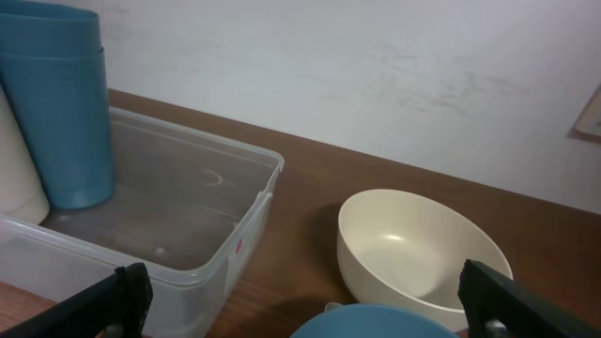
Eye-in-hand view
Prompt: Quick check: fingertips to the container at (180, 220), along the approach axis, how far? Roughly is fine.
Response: roughly 23 centimetres

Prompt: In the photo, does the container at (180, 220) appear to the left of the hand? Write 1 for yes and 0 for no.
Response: 1

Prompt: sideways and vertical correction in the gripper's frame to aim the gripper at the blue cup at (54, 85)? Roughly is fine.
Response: left by 21 centimetres and up by 3 centimetres

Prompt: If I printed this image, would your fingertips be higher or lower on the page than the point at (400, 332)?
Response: higher

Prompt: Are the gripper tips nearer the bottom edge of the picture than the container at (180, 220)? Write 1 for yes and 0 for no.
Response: 1

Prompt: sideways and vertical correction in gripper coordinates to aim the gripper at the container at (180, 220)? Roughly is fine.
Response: left by 14 centimetres and down by 13 centimetres

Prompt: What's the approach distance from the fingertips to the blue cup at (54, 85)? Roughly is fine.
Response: roughly 20 centimetres

